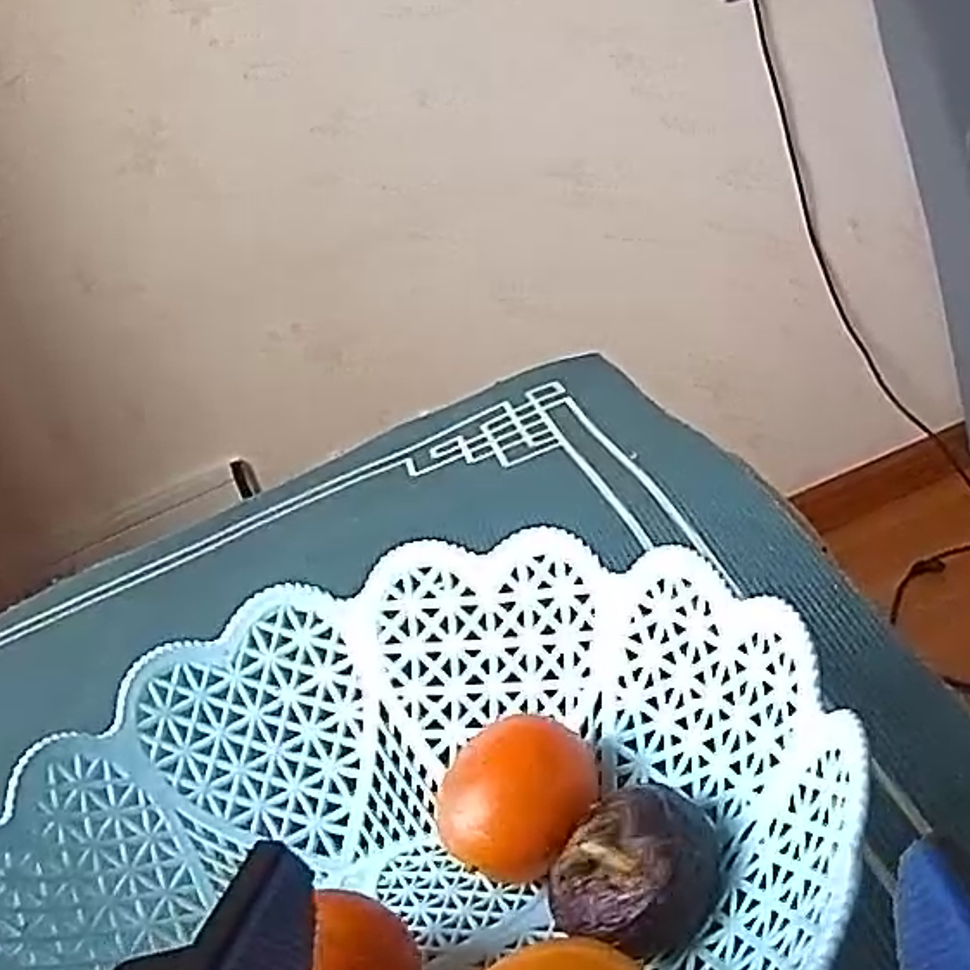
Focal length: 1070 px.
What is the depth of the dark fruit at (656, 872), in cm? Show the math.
True size ≈ 3.2 cm
Opposite edges: (566, 846), (717, 891)
Size in pixels = √((717 − 566)² + (891 − 846)²) = 158 px
Depth = focal length × true size / size in pixels = 1070 × 3.2 / 158 = 21.7 cm
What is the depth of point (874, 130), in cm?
153.6
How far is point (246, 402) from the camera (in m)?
1.426
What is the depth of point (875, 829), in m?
0.240
